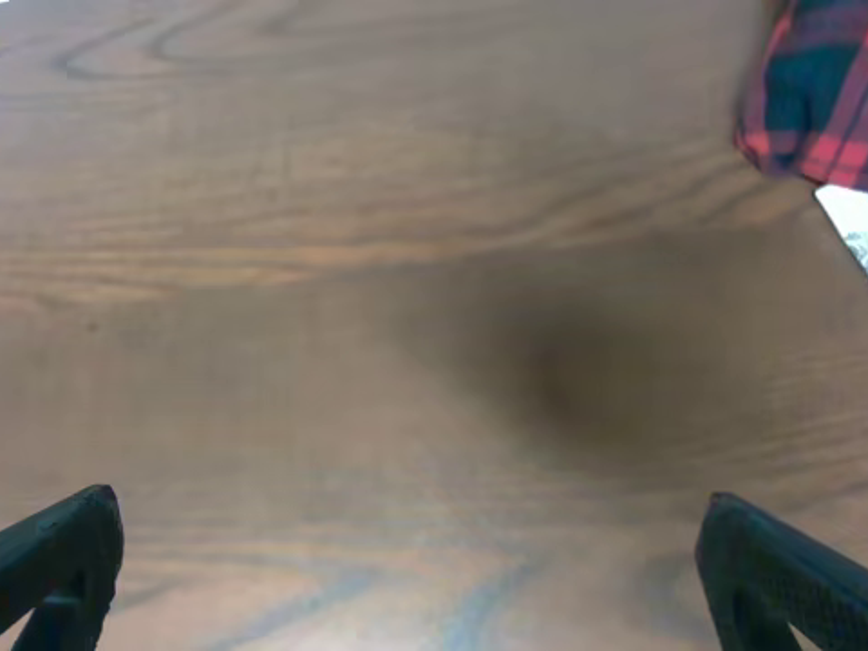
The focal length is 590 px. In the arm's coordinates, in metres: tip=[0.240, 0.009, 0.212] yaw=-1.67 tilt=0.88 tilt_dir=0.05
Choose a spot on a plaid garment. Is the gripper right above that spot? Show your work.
Plaid garment: pixel (867, 118)
Where the gripper would land: (486, 579)
Offset right in the image ~ 0.218 m
Offset up in the image ~ 0.227 m
Image right, in the arm's axes = (cos(yaw), sin(yaw)) = (cos(-1.67), sin(-1.67)) = (-0.099, -0.995)
Image up, in the arm's axes = (-sin(yaw), cos(yaw)) = (0.995, -0.099)
Move = offset right * image right + offset up * image up = 0.218 * (-0.099, -0.995) + 0.227 * (0.995, -0.099) = (0.204, -0.239) m
Goal = tip + move = (0.240, 0.009) + (0.204, -0.239) = (0.444, -0.230) m
Distance to move = sqrt(0.204**2 + (-0.239)**2) = 0.314 m
Lined up (within 0.02 m)? 0.314 >= 0.02, so no
